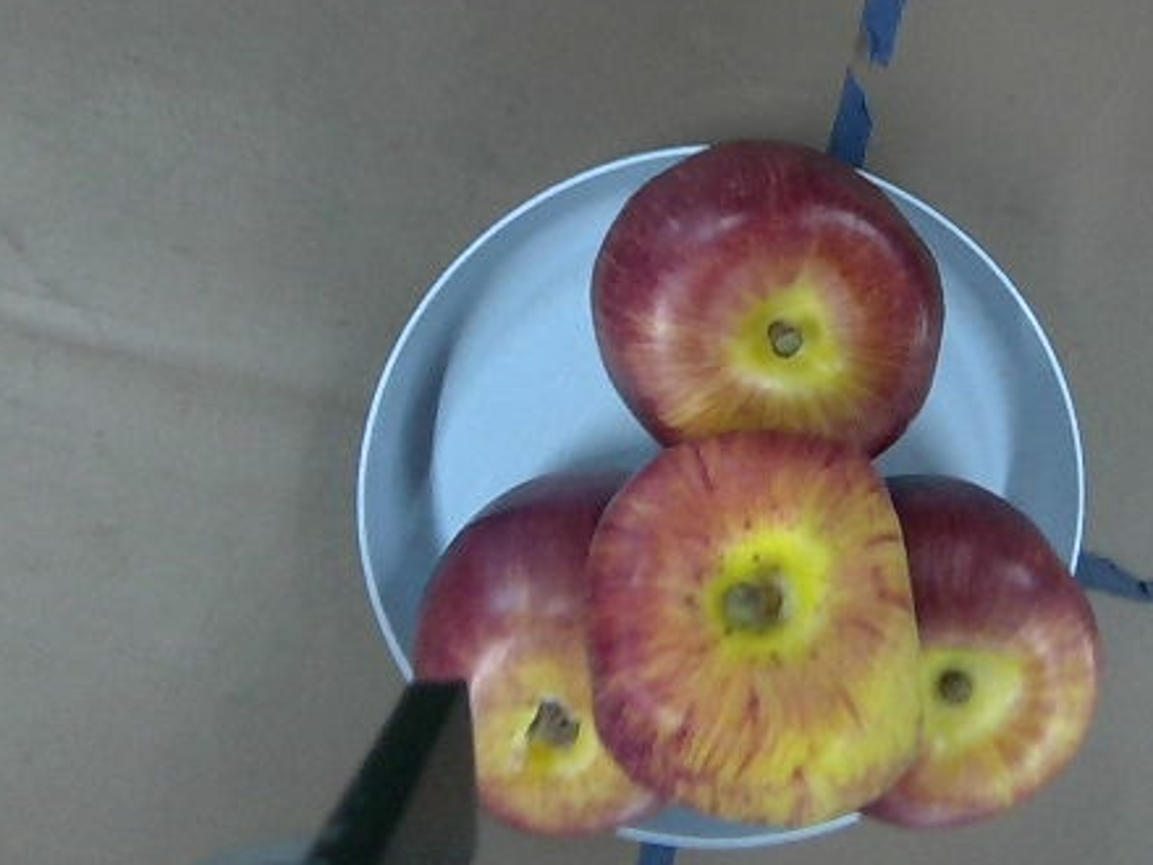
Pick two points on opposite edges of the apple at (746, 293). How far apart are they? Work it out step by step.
True span ~ 7.4 cm
Edge pixels: (592, 287), (941, 301)
Span in pixels = sqrt((941 - 592)**2 + (301 - 287)**2) = 349 px
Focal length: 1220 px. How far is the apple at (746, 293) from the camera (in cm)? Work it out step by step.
Distance from the camera = focal length * true span / span in pixels = 1220 * 7.4 / 349 = 25.9 cm
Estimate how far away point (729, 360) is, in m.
0.247
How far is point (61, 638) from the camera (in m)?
0.320
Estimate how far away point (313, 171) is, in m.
0.309
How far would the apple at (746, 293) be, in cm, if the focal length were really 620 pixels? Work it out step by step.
Distance from the camera = focal length * true span / span in pixels = 620 * 7.4 / 349 = 13.1 cm
